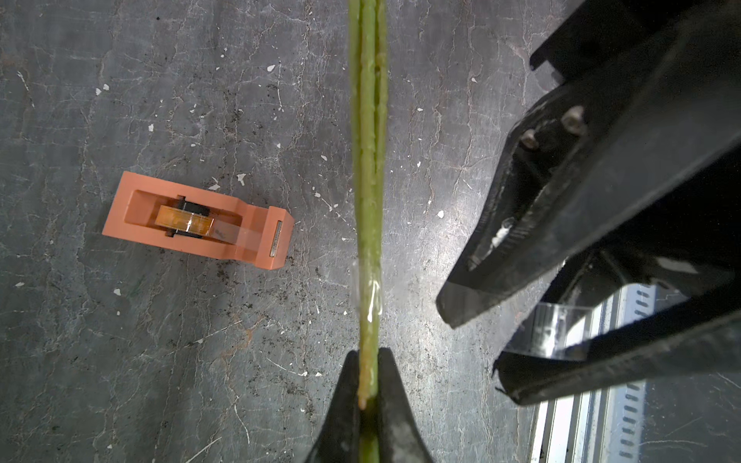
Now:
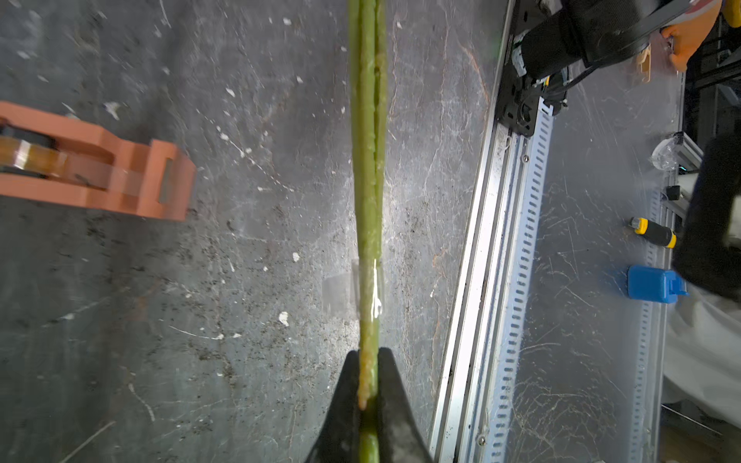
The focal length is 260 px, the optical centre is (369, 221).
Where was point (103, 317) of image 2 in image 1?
[221, 344]
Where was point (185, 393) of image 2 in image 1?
[273, 422]
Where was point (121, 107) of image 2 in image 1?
[247, 175]
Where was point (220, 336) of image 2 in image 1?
[305, 373]
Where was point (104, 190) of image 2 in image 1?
[234, 245]
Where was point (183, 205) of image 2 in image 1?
[284, 253]
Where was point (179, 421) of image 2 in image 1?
[268, 449]
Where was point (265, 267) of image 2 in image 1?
[345, 312]
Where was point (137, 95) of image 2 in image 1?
[258, 165]
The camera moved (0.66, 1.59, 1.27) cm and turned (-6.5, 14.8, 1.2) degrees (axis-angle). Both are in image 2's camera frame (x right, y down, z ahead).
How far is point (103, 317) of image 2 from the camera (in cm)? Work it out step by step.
In image 1: (221, 344)
Lens distortion: small, but non-square pixels can throw off triangulation
Depth by eye ≈ 18.4 cm
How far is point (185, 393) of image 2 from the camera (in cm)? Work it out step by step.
In image 1: (273, 422)
Lens distortion: small, but non-square pixels can throw off triangulation
Depth by eye ≈ 20.2 cm
